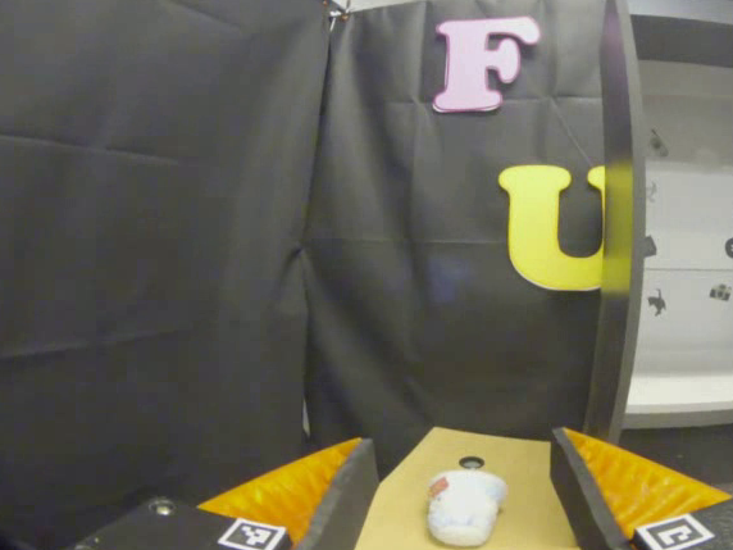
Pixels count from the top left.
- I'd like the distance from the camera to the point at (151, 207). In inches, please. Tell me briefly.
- 29.6 in.
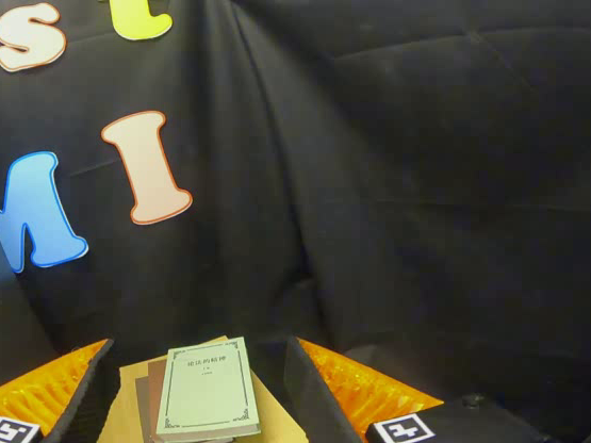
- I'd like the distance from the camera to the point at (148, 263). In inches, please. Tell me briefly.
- 31.5 in.
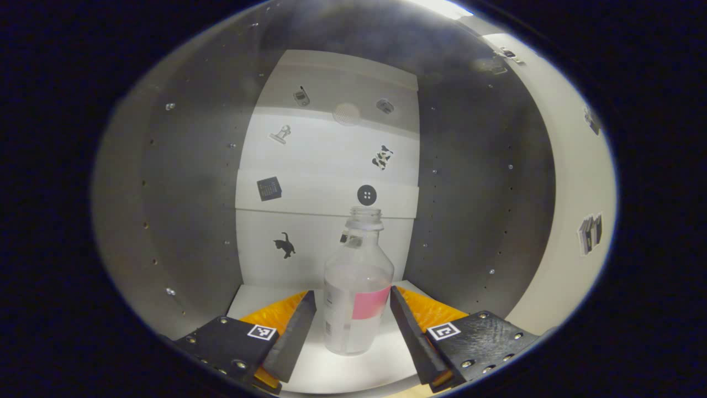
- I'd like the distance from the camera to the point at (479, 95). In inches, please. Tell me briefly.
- 7.7 in.
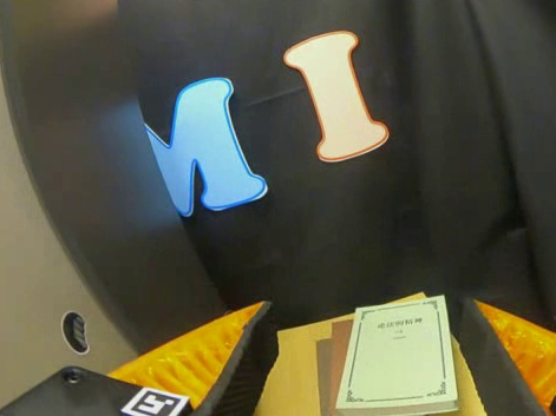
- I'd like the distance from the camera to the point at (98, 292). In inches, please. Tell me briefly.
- 14.1 in.
